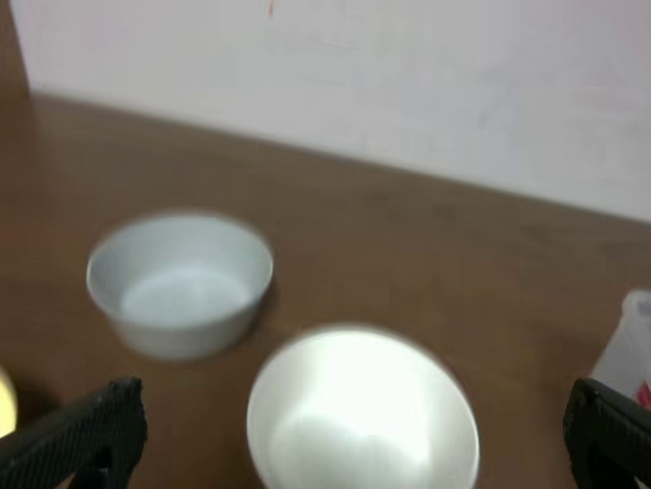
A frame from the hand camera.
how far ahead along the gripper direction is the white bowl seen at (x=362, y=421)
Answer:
5.0 inches
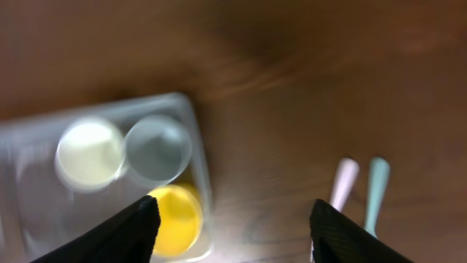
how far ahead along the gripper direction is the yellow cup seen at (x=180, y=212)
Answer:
7.1 inches
